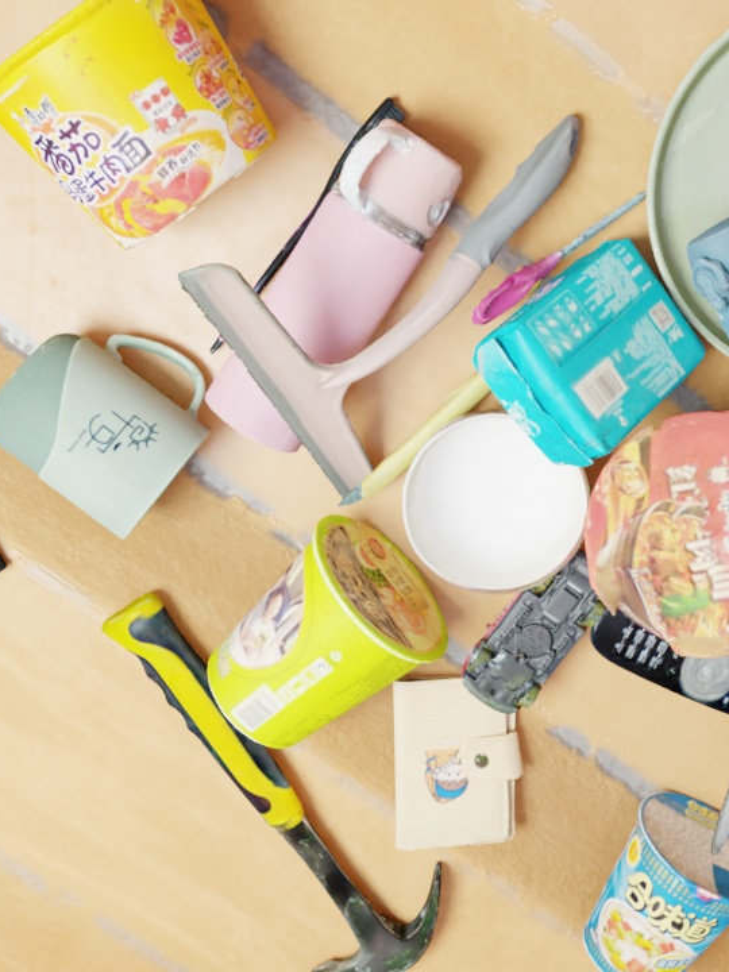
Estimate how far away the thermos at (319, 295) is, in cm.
71.9
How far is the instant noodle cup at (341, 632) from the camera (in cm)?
77.4
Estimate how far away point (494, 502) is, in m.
0.735
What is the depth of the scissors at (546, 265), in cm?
73.1
